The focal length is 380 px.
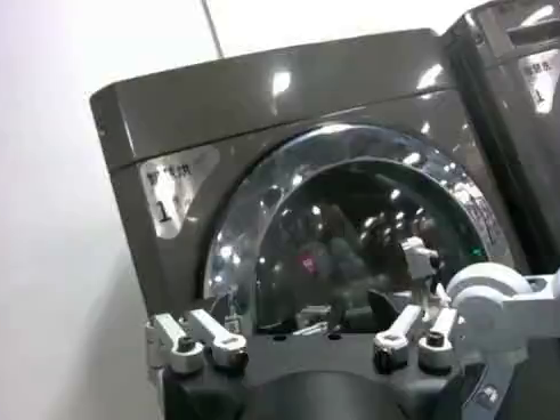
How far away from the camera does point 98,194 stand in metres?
1.24

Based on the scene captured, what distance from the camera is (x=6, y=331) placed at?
1.09 metres

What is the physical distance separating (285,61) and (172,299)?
43.2 centimetres

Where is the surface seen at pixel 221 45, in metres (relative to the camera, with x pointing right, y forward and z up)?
(-0.230, 1.499, 0.652)

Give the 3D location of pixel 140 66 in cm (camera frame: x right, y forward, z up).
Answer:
(-50.7, 138.1, 52.2)

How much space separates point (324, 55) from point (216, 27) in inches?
39.69

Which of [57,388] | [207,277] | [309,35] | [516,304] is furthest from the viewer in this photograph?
[309,35]

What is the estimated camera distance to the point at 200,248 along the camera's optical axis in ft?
1.85

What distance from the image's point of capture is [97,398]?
110.2 centimetres

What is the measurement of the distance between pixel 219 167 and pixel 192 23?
113.8cm

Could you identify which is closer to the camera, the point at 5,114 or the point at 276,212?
the point at 276,212

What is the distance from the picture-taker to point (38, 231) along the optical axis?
116.9cm

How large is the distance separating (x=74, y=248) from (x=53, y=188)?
20.6 centimetres

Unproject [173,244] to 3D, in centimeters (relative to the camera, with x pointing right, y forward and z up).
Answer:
(-15.6, 55.6, -5.1)

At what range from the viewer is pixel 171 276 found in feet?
1.80

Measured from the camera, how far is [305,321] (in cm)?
52.3

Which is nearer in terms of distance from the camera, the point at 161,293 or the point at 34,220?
the point at 161,293

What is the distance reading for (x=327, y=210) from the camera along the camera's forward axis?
0.66 meters

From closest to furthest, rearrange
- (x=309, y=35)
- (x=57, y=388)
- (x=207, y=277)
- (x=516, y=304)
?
(x=516, y=304) < (x=207, y=277) < (x=57, y=388) < (x=309, y=35)

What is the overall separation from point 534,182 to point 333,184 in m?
0.43

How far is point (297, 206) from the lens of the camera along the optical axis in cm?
62.6

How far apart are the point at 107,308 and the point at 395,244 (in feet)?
3.04

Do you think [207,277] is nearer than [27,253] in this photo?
Yes
